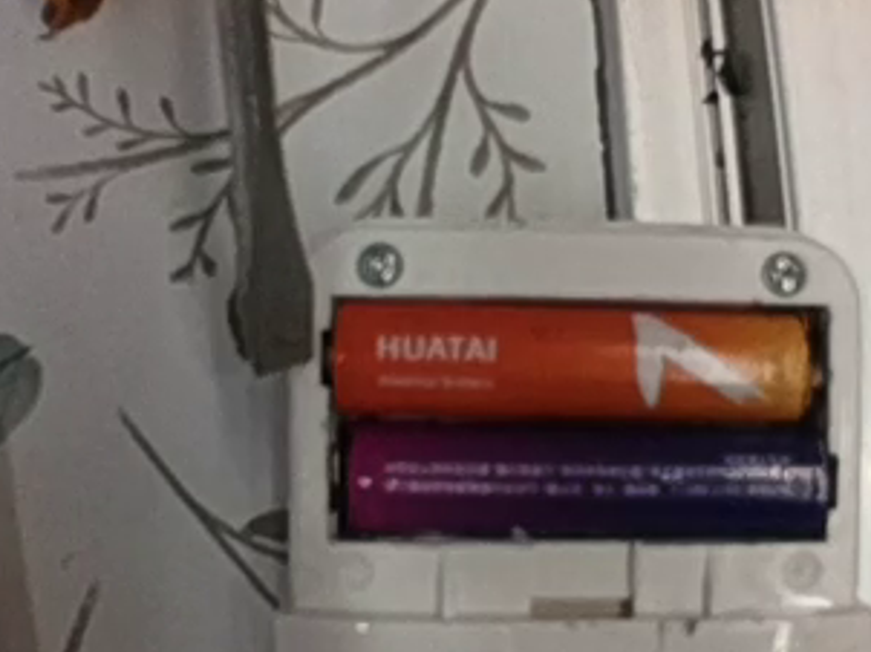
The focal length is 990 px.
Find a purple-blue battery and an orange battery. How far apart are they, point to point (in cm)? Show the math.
Purple-blue battery: pixel (416, 477), depth: about 8.3 cm
Orange battery: pixel (410, 359), depth: about 8.3 cm
Gap across the image: about 1.0 cm
Depth gap = 8.3 - 8.3 = 0.0 cm
Total distance = sqrt(gap across the image^2 + depth gap^2) = sqrt(1.0^2 + 0.0^2) = 1.0 cm
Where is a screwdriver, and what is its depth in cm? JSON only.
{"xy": [281, 338], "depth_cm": 8.4}
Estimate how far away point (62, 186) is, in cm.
9.5
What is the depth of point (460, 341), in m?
0.083
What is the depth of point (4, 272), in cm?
9.4
